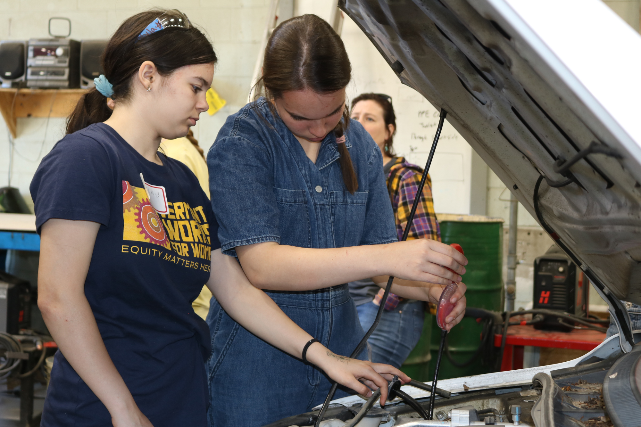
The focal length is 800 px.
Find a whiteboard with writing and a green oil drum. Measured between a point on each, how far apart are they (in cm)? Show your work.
Whiteboard with writing: pixel (412, 124), depth ≈ 484.2 cm
Green oil drum: pixel (477, 296), depth ≈ 384.3 cm
Offset across the image ≈ 95.7 cm
Depth offset = 484.2 - 384.3 = 99.9 cm
Distance = sqrt(offset across the image^2 + depth offset^2) = sqrt(95.7^2 + 99.9^2) = 138.3 cm
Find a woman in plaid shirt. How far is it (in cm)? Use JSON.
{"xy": [422, 226], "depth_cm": 324.2}
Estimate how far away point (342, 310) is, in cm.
235.0
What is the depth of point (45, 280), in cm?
203.3
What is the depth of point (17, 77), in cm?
492.6
